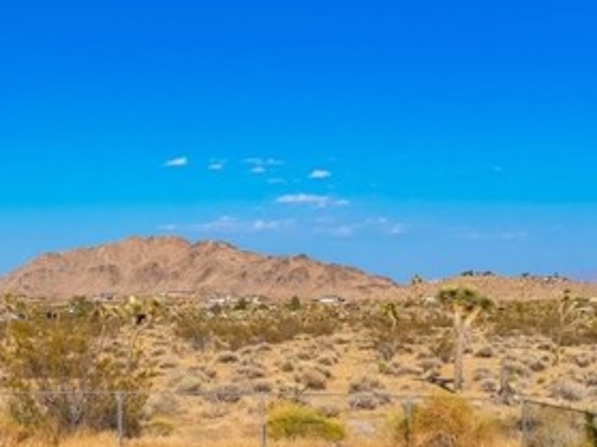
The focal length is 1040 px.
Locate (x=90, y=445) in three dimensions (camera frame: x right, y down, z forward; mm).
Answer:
(-4491, 4837, 22114)

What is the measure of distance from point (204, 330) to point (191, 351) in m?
11.6

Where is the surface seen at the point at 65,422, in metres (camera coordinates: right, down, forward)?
(-5.51, 4.72, 24.11)

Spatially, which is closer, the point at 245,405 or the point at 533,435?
the point at 533,435

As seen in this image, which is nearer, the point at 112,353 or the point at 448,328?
the point at 112,353

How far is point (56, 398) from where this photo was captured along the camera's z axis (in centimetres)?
2416

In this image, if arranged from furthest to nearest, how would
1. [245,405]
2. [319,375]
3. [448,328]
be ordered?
[448,328] → [319,375] → [245,405]

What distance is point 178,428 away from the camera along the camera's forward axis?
85.6 ft

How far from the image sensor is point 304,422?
2456cm

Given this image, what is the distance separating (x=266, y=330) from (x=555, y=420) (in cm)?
4648

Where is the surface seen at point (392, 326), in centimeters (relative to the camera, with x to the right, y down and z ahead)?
(629, 700, 7157)

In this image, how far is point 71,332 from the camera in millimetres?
26527

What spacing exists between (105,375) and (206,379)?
14694 millimetres

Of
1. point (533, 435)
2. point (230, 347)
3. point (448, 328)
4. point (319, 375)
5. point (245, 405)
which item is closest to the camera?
point (533, 435)

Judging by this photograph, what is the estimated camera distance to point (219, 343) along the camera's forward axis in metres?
60.0

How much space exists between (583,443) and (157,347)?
1499 inches

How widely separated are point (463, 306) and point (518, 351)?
41.7 feet

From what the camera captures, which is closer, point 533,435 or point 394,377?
point 533,435

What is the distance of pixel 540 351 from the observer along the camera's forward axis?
5686cm

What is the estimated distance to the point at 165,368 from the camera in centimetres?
4470

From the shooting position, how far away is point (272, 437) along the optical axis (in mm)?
24260

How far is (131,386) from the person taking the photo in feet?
84.3

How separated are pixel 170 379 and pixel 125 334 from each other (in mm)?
20576
